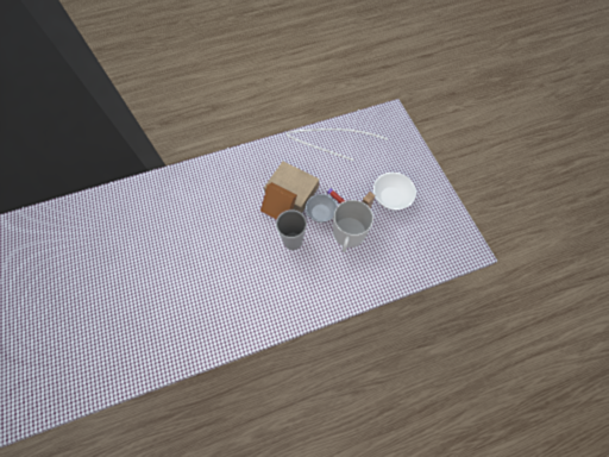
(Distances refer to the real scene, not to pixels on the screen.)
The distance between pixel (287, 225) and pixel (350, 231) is 17.5 cm.
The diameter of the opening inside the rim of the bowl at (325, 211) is 8.0 cm.
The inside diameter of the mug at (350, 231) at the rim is 9.3 cm.
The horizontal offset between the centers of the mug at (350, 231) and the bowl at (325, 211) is 9.5 cm.
